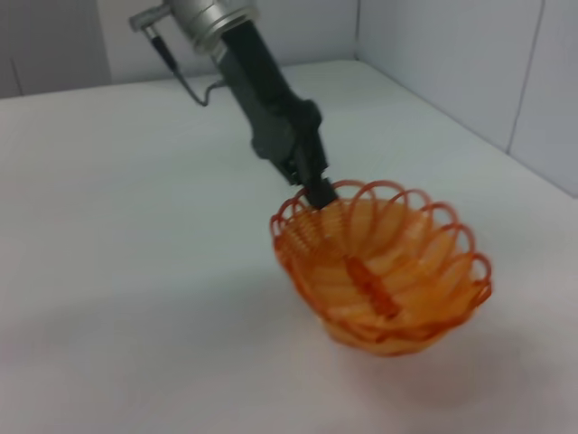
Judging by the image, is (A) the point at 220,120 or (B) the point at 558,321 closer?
(B) the point at 558,321

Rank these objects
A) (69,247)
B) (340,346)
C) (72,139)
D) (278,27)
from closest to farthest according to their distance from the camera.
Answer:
(340,346) → (69,247) → (72,139) → (278,27)

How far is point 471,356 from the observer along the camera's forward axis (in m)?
0.369

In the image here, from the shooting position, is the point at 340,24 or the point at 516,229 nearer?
the point at 516,229

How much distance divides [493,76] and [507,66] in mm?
25

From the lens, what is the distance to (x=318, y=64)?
35.32 inches

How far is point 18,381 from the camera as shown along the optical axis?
35.5 cm

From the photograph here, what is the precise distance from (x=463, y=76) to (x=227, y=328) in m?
0.452

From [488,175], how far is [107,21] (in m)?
0.564

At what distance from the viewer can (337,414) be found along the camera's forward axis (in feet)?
1.084

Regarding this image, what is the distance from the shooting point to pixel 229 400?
33.9cm

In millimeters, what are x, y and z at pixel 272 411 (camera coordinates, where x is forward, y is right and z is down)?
(333, -14, 117)

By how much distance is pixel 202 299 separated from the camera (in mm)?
418

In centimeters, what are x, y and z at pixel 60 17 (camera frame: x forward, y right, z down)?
(82.3, -34.9, -29.9)

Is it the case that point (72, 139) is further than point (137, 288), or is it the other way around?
point (72, 139)

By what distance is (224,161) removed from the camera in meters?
0.612

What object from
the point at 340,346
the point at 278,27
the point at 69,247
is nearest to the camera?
the point at 340,346

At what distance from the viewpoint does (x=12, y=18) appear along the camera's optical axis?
2.802 ft

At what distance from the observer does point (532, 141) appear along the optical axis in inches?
22.88

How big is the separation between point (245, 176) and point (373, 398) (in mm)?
304

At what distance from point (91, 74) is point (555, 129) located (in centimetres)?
66.5

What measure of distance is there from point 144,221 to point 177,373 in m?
0.194

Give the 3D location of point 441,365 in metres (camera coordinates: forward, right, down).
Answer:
(0.362, 0.096, 0.097)
